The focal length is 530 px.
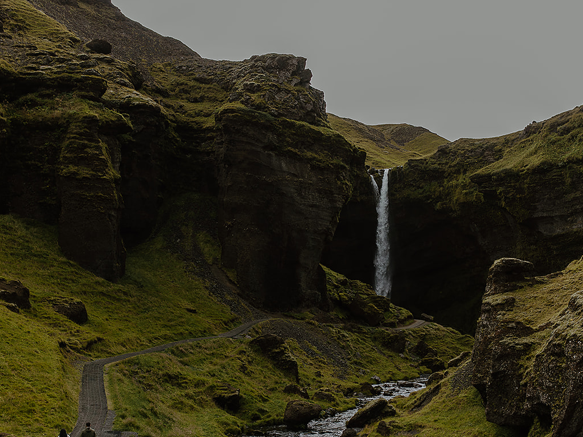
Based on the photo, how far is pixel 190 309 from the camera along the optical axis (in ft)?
222

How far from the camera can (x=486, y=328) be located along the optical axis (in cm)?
3582

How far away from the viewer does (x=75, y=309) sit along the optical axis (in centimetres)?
5181

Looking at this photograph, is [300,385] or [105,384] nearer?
[105,384]

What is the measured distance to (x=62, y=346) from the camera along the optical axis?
43609mm

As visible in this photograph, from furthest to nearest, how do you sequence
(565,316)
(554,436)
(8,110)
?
1. (8,110)
2. (565,316)
3. (554,436)

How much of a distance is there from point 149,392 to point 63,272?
23.5m

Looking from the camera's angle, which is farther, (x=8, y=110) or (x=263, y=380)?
(x=8, y=110)

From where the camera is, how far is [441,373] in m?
48.4

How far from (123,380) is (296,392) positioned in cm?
1870

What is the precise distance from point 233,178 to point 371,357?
3281cm

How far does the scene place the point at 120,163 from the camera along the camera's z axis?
75.2m

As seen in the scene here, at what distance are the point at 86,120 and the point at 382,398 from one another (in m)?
48.6

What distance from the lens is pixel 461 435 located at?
31697mm

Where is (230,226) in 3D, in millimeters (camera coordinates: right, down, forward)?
(-8760, 1326, 79850)

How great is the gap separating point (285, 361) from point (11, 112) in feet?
145

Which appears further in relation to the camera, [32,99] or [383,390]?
[32,99]

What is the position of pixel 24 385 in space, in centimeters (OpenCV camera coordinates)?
(-1564, 990, 3270)

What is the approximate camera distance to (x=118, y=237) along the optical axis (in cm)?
6809

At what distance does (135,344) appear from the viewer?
5373 cm

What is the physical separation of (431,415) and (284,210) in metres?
47.9

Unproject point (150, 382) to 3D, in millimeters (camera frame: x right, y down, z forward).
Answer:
(-11439, 13491, 44423)

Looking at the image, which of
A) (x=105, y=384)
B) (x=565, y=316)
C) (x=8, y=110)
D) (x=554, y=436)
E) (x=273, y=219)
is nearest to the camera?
(x=554, y=436)
